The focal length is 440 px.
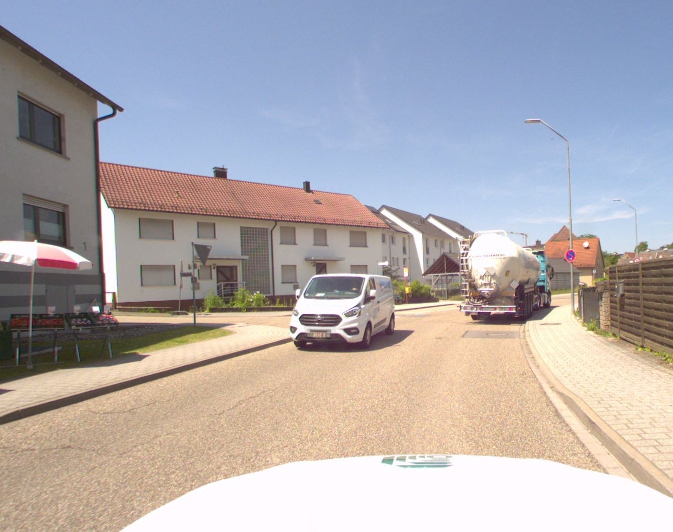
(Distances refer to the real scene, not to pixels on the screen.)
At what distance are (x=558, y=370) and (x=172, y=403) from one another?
20.1 ft

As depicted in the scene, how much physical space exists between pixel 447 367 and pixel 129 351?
725 centimetres

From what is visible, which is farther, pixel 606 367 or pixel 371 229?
pixel 371 229

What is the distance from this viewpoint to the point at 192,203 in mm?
29923

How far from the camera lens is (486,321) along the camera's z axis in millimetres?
18067

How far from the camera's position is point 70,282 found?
49.6 ft

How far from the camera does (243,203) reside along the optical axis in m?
32.1

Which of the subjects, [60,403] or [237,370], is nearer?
[60,403]

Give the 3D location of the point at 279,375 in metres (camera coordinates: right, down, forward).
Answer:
(-0.95, 1.93, 7.96)

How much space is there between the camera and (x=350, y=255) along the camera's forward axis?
1401 inches

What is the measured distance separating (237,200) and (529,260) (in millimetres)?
20437

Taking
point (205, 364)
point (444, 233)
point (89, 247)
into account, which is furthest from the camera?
point (444, 233)

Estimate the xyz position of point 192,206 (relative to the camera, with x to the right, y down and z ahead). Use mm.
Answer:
(-8641, -3605, 29555)

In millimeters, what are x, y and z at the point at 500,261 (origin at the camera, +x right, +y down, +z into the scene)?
(6615, -206, 16640)

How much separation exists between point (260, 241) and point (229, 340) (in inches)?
792

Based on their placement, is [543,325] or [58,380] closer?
[58,380]

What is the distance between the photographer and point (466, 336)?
43.2 ft

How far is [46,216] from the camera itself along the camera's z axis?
54.5ft

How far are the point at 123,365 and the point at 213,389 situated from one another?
2.81 m

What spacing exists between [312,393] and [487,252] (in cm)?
1241

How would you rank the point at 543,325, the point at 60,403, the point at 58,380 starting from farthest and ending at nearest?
the point at 543,325
the point at 58,380
the point at 60,403

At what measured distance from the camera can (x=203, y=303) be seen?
28257 mm

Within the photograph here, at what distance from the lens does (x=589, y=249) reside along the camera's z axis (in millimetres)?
70038
